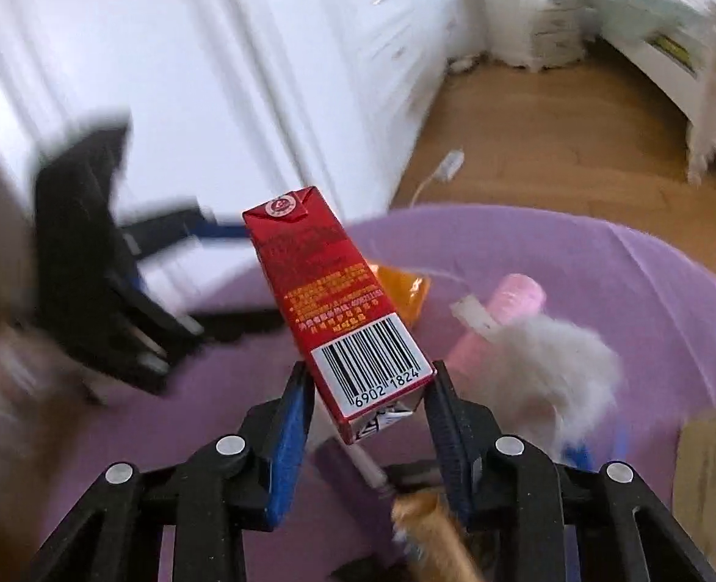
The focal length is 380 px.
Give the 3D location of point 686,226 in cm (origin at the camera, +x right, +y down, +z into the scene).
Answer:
(102.9, -19.7, 83.5)

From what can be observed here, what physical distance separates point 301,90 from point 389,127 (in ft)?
1.716

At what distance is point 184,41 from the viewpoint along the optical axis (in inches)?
14.86

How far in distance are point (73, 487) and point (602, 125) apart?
190.1cm

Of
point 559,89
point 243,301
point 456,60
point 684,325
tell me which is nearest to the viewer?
point 684,325

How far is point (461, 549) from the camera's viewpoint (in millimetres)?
117

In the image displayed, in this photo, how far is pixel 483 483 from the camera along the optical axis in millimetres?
69

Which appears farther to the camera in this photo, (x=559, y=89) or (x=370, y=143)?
(x=559, y=89)

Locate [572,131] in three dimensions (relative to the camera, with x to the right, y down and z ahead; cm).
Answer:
(90.2, -66.9, 130.1)

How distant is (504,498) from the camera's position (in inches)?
2.52

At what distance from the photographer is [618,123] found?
126.8 centimetres

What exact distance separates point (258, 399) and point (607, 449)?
0.205 meters

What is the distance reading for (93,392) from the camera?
232 millimetres

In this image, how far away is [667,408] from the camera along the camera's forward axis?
0.474ft

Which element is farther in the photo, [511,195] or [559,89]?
[559,89]

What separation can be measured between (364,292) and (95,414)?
0.280 metres

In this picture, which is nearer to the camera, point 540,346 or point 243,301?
point 540,346

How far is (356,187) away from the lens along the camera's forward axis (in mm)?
863

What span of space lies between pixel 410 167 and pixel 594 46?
1918 mm

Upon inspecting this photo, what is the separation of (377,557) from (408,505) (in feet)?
0.141

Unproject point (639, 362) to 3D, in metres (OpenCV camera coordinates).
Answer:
(0.158, 0.041, 0.167)

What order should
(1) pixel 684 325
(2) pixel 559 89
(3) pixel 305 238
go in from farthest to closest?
(2) pixel 559 89
(1) pixel 684 325
(3) pixel 305 238

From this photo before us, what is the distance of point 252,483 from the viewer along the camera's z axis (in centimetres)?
7.0
